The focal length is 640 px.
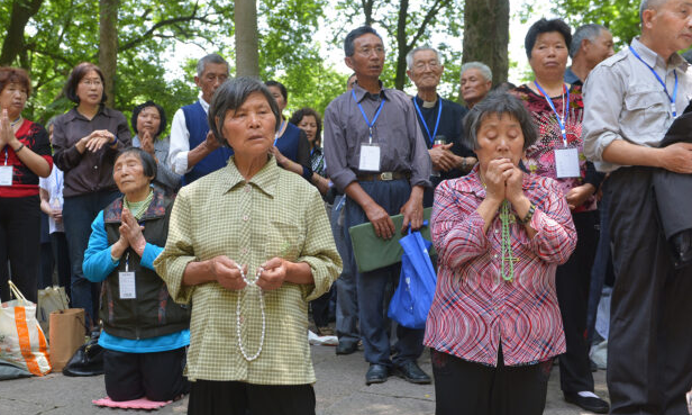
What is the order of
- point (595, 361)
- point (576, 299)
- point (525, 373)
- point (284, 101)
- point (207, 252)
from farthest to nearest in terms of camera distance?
point (284, 101)
point (595, 361)
point (576, 299)
point (525, 373)
point (207, 252)

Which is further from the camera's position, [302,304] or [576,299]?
[576,299]

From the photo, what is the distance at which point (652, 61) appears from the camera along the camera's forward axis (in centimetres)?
351

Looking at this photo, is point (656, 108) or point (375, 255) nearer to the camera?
point (656, 108)

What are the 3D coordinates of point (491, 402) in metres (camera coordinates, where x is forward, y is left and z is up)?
(3.14, -0.72, -0.96)

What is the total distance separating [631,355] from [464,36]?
585 centimetres

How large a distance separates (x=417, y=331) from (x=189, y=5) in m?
17.2

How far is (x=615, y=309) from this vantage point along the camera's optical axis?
136 inches

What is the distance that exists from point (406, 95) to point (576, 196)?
5.41 feet

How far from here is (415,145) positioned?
481 cm

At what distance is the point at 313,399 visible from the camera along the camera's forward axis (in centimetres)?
265

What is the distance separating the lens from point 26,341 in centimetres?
499

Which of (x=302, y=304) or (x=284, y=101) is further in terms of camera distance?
(x=284, y=101)

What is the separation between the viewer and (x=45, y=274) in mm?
7807

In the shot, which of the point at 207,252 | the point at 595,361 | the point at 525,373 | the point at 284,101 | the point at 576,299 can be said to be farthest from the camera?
the point at 284,101

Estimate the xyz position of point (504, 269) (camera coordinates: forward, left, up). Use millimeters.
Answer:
(3066, -768, -298)

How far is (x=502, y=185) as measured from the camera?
119 inches

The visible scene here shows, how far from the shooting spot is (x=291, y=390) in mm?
2560

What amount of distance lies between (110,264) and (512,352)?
8.78 feet

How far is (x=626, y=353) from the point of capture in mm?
3369

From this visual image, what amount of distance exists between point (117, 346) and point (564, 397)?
9.57ft

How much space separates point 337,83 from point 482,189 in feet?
83.4

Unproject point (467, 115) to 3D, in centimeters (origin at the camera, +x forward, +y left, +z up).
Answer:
(332, -64, 48)
